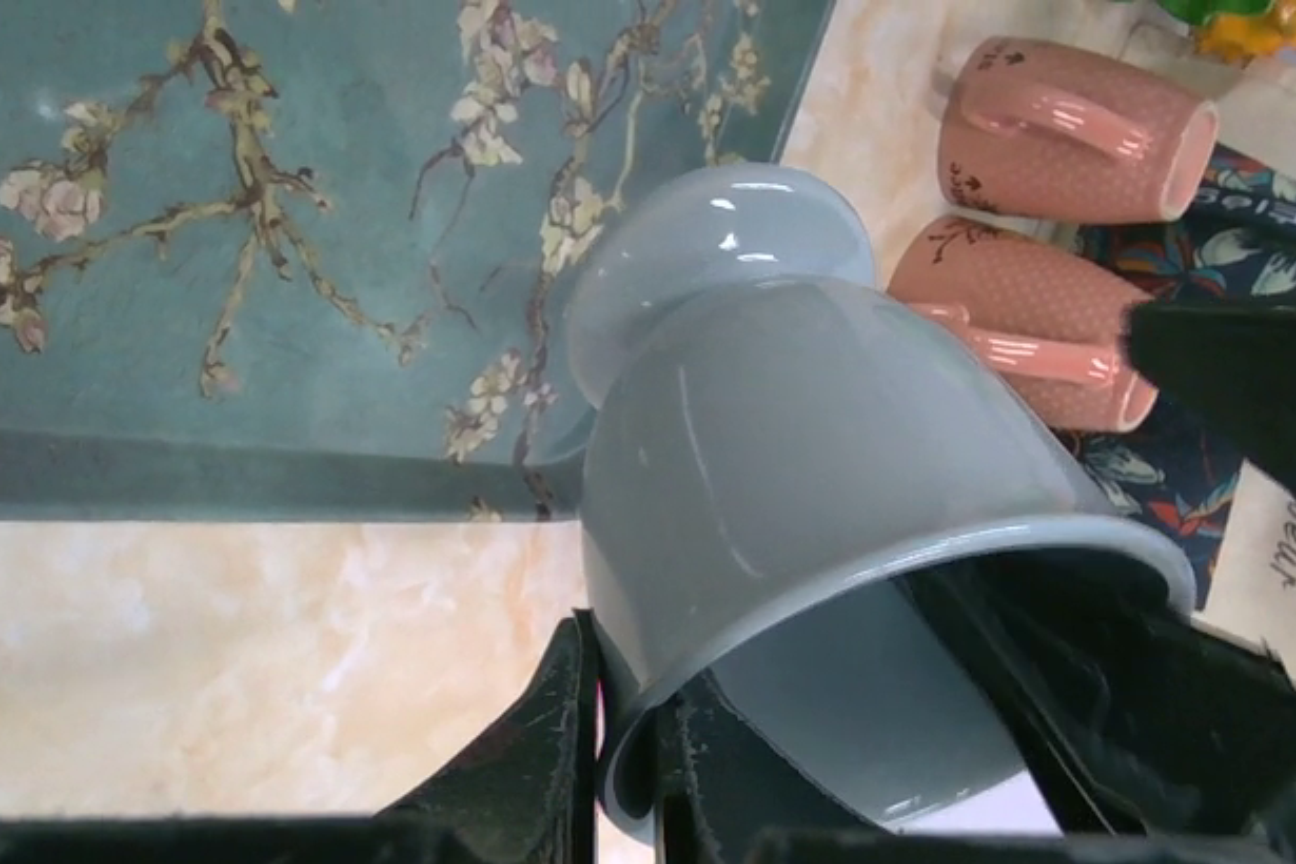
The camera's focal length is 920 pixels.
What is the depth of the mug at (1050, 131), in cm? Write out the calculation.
Physical size ≈ 10.0 cm
Endpoints: (943, 116), (1210, 154)
Size in pixels = √((1210 - 943)² + (154 - 116)²) = 270 px
Depth = focal length · physical size / size in pixels = 920 · 10.0 / 270 = 34.1 cm
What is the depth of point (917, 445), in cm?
11.0
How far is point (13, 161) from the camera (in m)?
0.15
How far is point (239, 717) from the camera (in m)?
0.23
